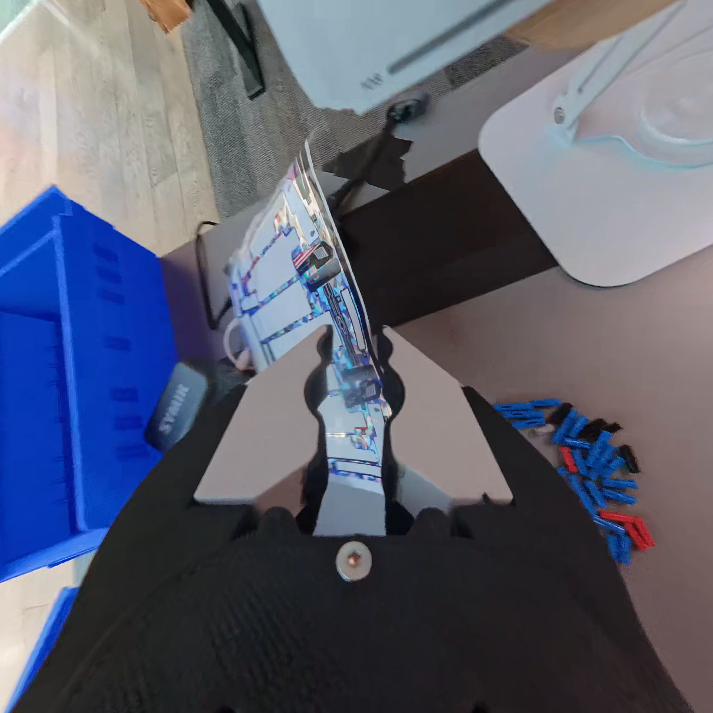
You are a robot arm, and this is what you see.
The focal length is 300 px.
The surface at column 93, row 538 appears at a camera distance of 0.25 m.
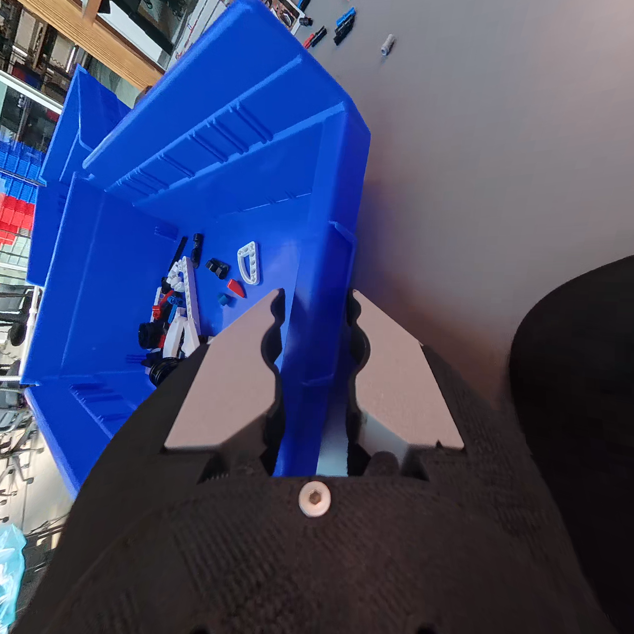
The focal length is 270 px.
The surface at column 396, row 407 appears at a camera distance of 0.07 m.
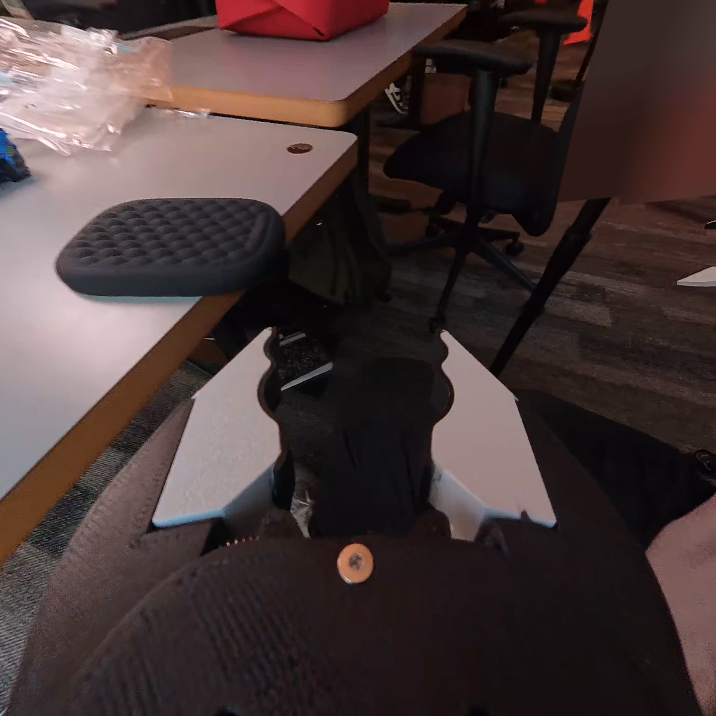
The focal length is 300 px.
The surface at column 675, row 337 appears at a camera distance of 1.09 m.
